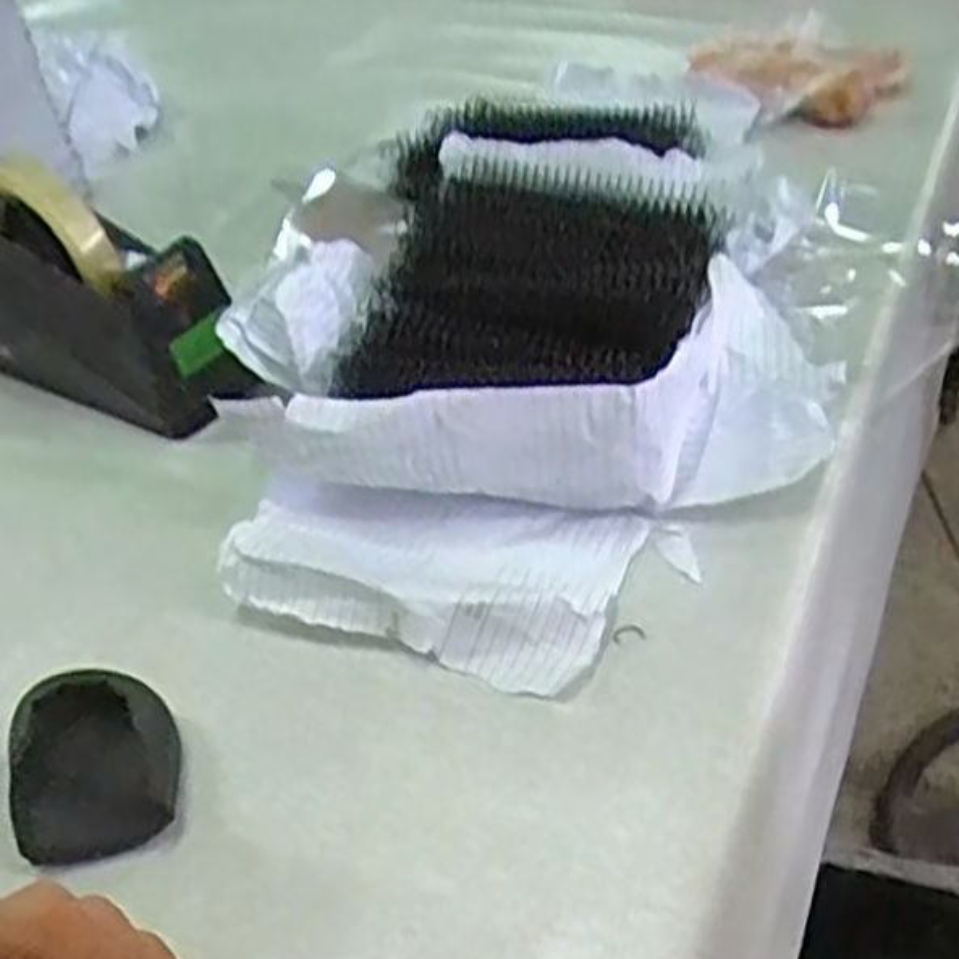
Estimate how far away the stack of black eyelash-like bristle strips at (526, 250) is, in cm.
67.1
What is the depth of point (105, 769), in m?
0.447
